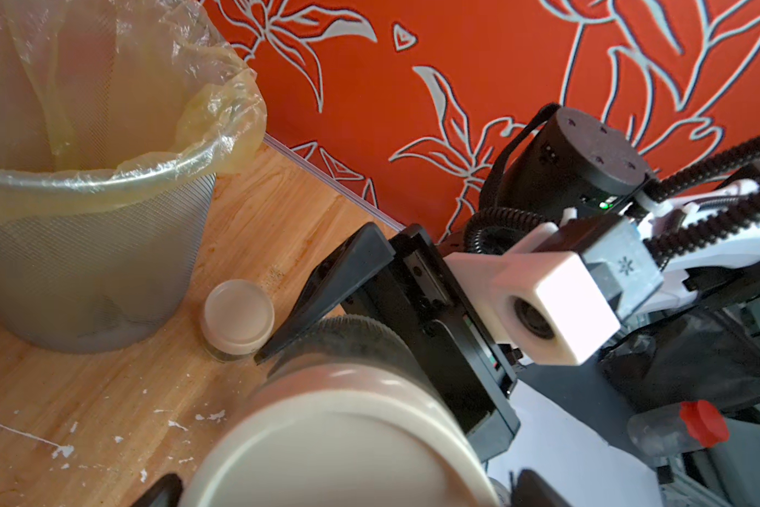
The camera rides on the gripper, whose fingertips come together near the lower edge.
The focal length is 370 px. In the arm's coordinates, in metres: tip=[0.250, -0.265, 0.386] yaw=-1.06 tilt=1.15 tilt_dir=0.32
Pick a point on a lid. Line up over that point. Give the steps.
Lid: at (343, 503)
Where the gripper would land: (345, 489)
Offset right in the picture ≈ -0.005 m
Offset up in the picture ≈ -0.004 m
Picture right, in the arm's axes = (cos(yaw), sin(yaw)) = (cos(-1.06), sin(-1.06)) = (0.489, -0.872)
Picture up, in the arm's axes = (-sin(yaw), cos(yaw)) = (0.872, 0.489)
Move = offset right · picture right + offset up · picture up = -0.005 · (0.489, -0.872) + (-0.004) · (0.872, 0.489) = (-0.006, 0.002) m
Goal = tip + move = (0.250, -0.265) + (-0.006, 0.002) = (0.244, -0.263) m
Distance to move = √((-0.006)² + 0.002²) = 0.006 m
Lined up before moving (within 0.02 m)? 0.006 < 0.02, so yes
